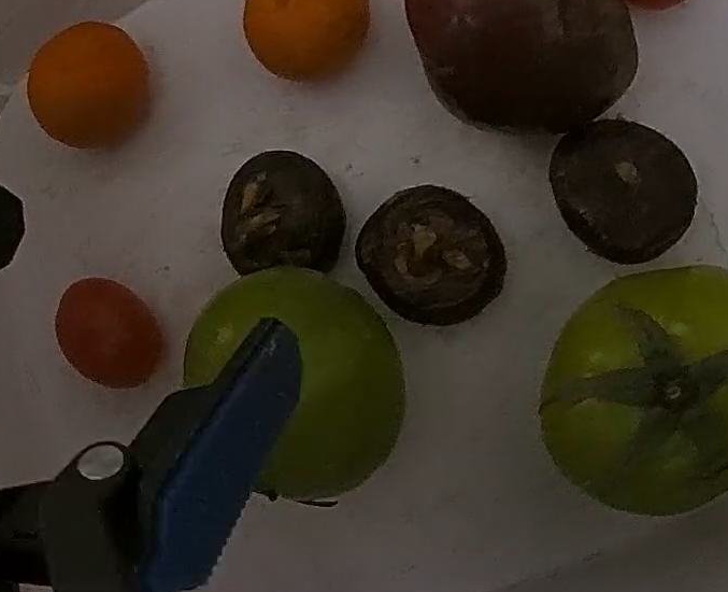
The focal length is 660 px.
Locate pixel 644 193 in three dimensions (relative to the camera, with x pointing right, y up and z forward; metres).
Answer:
(0.074, 0.026, 0.162)

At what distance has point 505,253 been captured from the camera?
0.19 m

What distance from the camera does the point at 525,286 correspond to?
19.2 centimetres

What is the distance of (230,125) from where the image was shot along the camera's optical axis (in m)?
0.22

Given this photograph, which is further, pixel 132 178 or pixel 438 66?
pixel 132 178

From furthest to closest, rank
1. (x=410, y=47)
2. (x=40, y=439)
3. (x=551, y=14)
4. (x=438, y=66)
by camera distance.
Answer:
(x=40, y=439)
(x=410, y=47)
(x=438, y=66)
(x=551, y=14)

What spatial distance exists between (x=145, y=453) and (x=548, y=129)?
131 mm

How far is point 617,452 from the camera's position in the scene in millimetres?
134

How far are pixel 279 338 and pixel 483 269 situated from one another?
7.5cm

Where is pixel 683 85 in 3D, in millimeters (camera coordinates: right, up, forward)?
(98, 64, 180)

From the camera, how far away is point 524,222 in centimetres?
19.3

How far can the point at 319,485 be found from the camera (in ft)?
0.53

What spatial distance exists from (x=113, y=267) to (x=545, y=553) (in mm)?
174

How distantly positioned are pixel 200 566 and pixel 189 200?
16.0cm

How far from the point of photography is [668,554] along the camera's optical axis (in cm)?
16.0

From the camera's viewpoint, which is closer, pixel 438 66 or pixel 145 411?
pixel 438 66

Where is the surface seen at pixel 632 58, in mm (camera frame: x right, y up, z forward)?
(68, 60, 152)

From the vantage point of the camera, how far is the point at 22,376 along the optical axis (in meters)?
0.24

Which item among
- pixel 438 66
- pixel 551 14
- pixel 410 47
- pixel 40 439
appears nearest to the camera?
pixel 551 14

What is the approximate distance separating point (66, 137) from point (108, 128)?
0.02 metres

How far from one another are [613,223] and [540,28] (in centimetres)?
5.5

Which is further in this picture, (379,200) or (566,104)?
(379,200)

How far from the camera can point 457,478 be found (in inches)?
7.71
